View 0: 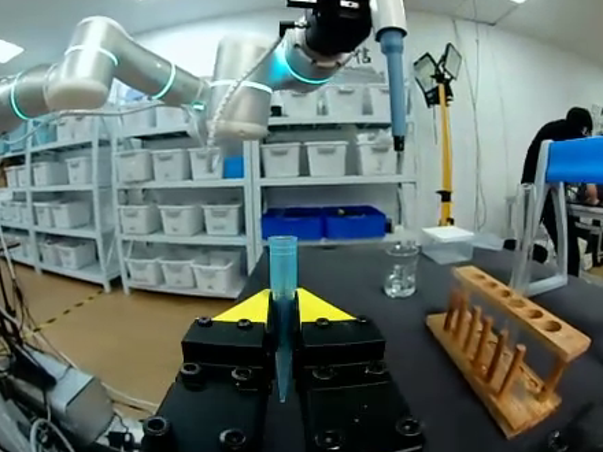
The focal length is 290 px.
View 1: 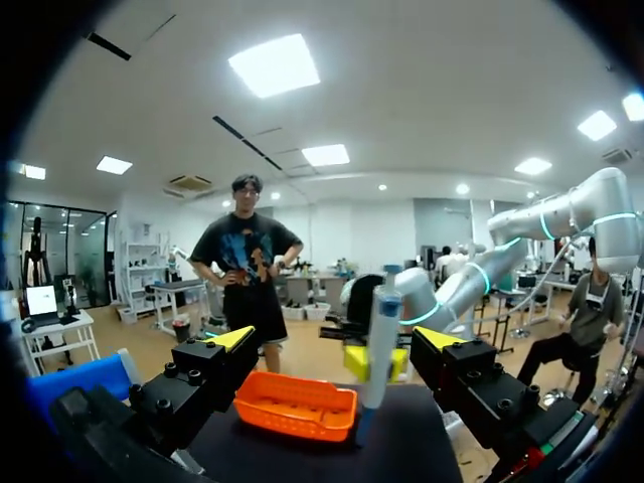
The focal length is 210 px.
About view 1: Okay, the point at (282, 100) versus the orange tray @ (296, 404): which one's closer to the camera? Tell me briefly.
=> The orange tray @ (296, 404), I think.
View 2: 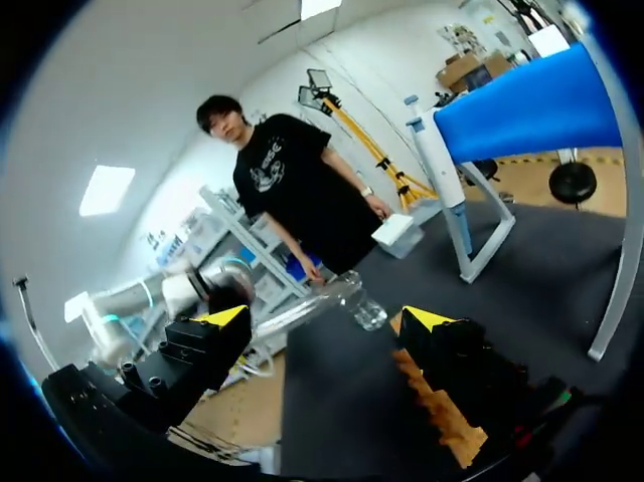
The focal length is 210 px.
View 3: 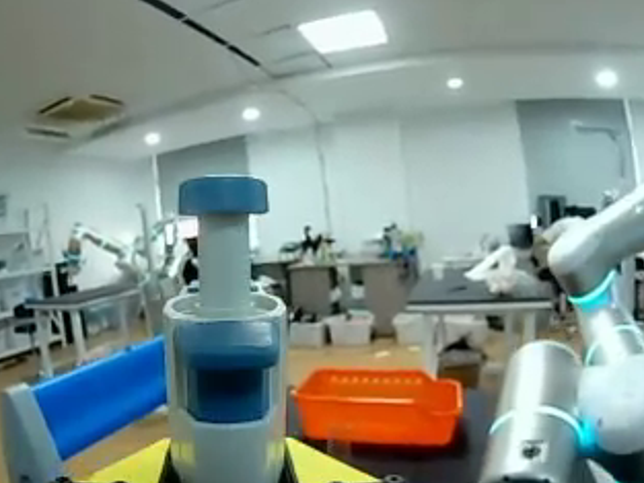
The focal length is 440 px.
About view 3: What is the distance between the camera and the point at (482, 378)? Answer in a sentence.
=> That's 2.80 m.
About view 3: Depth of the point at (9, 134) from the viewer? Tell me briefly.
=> Around 3.88 m.
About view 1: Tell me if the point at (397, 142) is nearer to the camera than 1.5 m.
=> No.
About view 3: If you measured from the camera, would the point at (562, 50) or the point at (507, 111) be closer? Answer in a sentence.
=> The point at (562, 50) is nearer.
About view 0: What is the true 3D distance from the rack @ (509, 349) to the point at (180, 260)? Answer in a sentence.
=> It comes to 2.15 m.
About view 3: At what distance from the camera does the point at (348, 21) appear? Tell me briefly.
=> 2.96 m from the camera.
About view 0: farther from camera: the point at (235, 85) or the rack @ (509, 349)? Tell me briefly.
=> Farther: the point at (235, 85)
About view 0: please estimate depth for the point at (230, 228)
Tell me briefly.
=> Roughly 2.06 m from the viewpoint.
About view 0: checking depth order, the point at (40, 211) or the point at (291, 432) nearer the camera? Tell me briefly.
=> Closer: the point at (291, 432)
